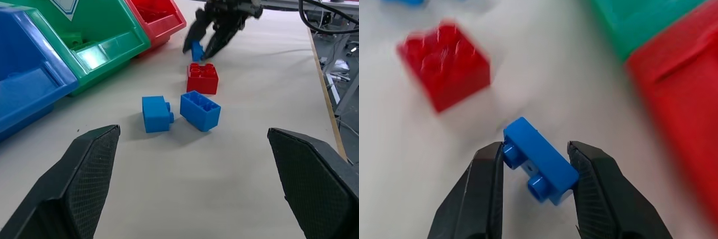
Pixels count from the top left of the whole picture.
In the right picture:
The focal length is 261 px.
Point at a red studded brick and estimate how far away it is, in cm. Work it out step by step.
Location: (446, 63)
Edges: (426, 32), (468, 96)
Span in the image = sqrt((468 - 426)^2 + (96 - 32)^2) = 77 px
Physical span ≈ 3.4 cm
Depth = focal length * physical span / span in the image = 261 * 3.4 / 77 = 11.5 cm
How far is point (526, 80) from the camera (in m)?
0.144
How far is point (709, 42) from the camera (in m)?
0.092
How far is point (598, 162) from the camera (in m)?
0.078
